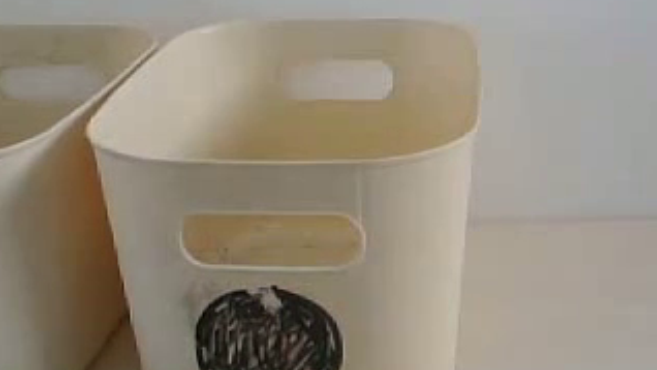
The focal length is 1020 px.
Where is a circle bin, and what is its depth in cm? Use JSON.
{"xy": [315, 137], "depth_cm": 65.6}
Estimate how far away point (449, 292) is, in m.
0.472
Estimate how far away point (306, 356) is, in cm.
46.2
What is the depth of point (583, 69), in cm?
64.3
